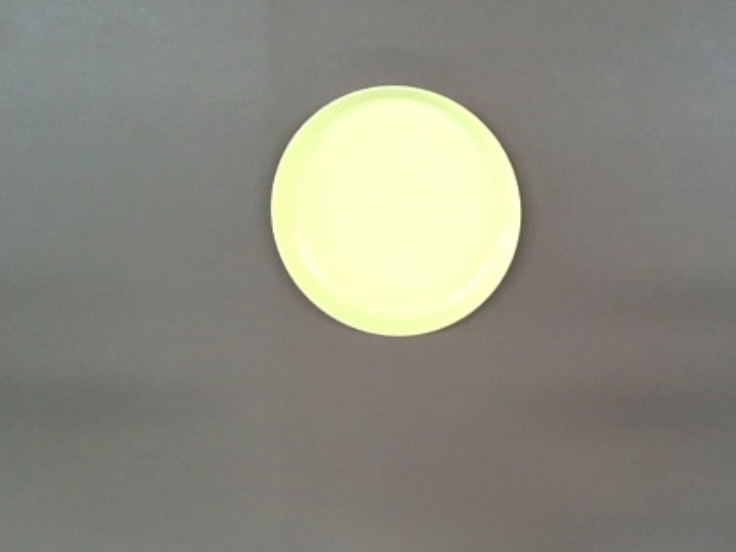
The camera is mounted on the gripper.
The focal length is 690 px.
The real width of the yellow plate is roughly 18.5 centimetres.
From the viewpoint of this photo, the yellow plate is 52.4 centimetres away.
